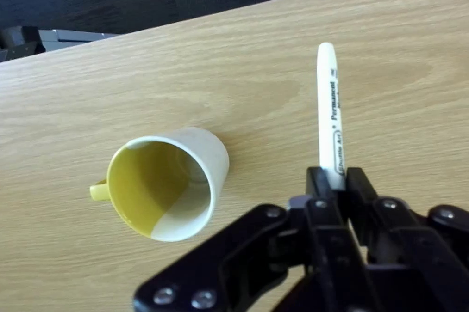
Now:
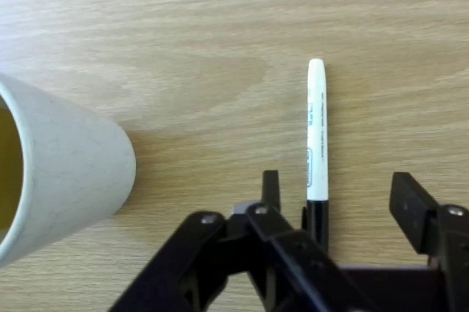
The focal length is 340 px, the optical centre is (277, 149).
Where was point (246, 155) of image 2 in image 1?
[293, 140]
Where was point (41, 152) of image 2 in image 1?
[211, 174]
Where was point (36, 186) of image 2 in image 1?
[215, 191]
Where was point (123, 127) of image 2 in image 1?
[211, 131]
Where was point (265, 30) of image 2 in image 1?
[296, 62]
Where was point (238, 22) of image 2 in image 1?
[277, 57]
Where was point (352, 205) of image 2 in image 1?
[359, 161]
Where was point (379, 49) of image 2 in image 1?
[369, 70]
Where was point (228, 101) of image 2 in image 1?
[277, 109]
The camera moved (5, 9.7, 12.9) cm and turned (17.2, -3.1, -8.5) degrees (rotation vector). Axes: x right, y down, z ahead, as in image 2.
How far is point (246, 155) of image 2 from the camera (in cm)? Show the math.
Match in image 1: (293, 140)
Lens distortion: small
Corrected for the turn = (293, 140) rotated by (-17.2, 3.1, 8.5) degrees = (306, 248)
Disparity in y = 248 - 155 = 93 px
Pixels from centre = 248 - 149 = 99 px
Depth = (focal length * move down - pixels from centre * move ahead) / disparity = (340 * 9.7 - 99 * 12.9) / 93 = (3298 - 1277.1) / 93 = 2020.9 / 93 = 21.7 cm
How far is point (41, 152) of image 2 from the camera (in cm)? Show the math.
Match in image 1: (211, 174)
Lens distortion: small
Corrected for the turn = (211, 174) rotated by (-17.2, 3.1, 8.5) degrees = (215, 271)
Disparity in x = 215 - 41 = 174 px
Pixels from centre = 215 - 277 = -62 px
Depth = (focal length * move right - pixels from centre * move ahead) / disparity = (340 * 5 - (-62) * 12.9) / 174 = (1700 - (-799.8)) / 174 = 2499.8 / 174 = 14.4 cm
